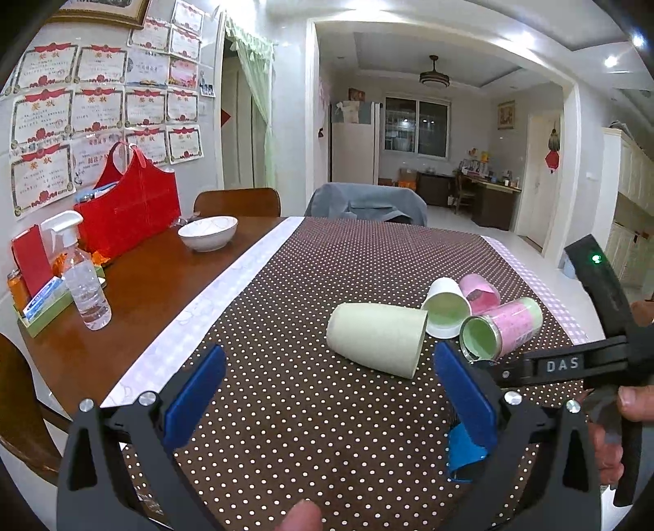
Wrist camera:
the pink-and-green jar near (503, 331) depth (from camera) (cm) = 24
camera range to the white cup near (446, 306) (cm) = 32
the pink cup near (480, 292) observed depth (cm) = 33
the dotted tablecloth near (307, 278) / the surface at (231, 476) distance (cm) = 36
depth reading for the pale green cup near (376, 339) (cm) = 24
